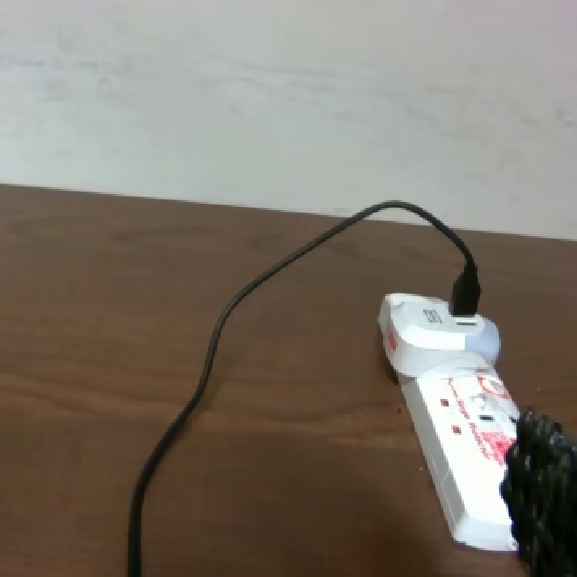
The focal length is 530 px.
- Sideways adjustment for the white adapter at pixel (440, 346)? (Unit: inches)
- 5.0 in right
- you're the gripper. is the black plug less than 6 in from your fingertips? Yes or no?
- no
- Need depth of the white adapter from the camera. (Unit: inches)
- about 13.0 in
